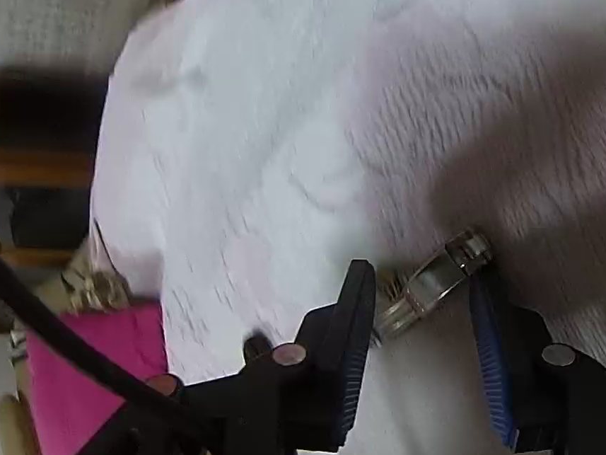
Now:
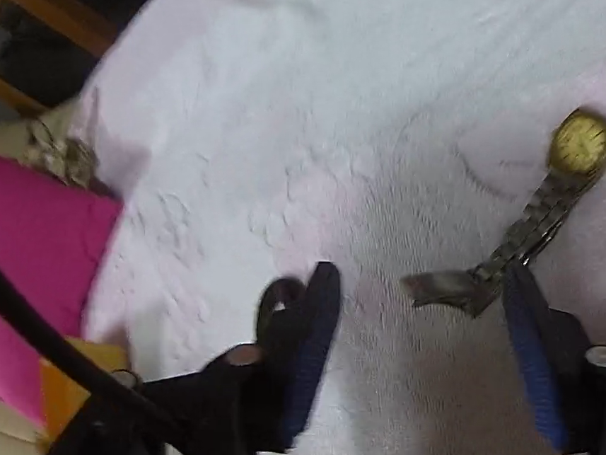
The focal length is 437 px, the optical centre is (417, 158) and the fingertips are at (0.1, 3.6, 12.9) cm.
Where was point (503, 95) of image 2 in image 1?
[310, 105]
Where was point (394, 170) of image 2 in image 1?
[266, 215]
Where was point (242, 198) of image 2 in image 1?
[208, 274]
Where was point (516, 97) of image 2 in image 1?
[317, 102]
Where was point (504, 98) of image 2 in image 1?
[311, 108]
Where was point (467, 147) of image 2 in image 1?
[297, 171]
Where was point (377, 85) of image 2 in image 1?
[247, 131]
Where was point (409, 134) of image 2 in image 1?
[264, 176]
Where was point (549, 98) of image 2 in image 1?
[339, 92]
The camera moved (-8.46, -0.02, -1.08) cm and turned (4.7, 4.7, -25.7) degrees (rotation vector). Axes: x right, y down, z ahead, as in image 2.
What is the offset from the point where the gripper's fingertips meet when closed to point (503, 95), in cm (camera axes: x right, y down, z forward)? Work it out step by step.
Same point in image 1: (310, 105)
Lens distortion: small
Corrected for the turn = (310, 105) rotated by (-4.7, -4.7, 25.7) degrees = (300, 90)
Disparity in x = 300 - 503 = -203 px
Pixels from centre = 300 - 417 = -117 px
Depth = (focal length · move right - pixels from centre · move ahead) / disparity = (437 · (-8.46) - (-117) · (-1.08)) / (-203) = (-3697.02 - 126.36) / (-203) = -3823.38 / (-203) = 18.8 cm
Right of the camera = (x - centre x) · depth / focal length = (503 - 417) · 18.8 / 437 = 3.7 cm
Down from the camera = (y - centre y) · depth / focal length = (95 - 158) · 18.8 / 437 = -2.7 cm
From the fingertips = (right, down, depth) - fingertips = (3.7, -2.7, 18.8) - (0.1, 3.6, 12.9) = (3.6, -6.3, 5.9) cm
Between the fingers? no
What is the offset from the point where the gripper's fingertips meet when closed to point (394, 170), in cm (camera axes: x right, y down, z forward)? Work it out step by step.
Same point in image 1: (266, 215)
Lens distortion: small
Corrected for the turn = (266, 215) rotated by (-4.7, -4.7, 25.7) degrees = (206, 171)
Disparity in x = 206 - 394 = -188 px
Pixels from centre = 206 - 417 = -211 px
Depth = (focal length · move right - pixels from centre · move ahead) / disparity = (437 · (-8.46) - (-211) · (-1.08)) / (-188) = (-3697.02 - 227.88) / (-188) = -3924.9 / (-188) = 20.9 cm
Right of the camera = (x - centre x) · depth / focal length = (394 - 417) · 20.9 / 437 = -1.1 cm
Down from the camera = (y - centre y) · depth / focal length = (170 - 158) · 20.9 / 437 = 0.6 cm
From the fingertips = (right, down, depth) - fingertips = (-1.1, 0.6, 20.9) - (0.1, 3.6, 12.9) = (-1.2, -3.0, 8.0) cm
Between the fingers? no
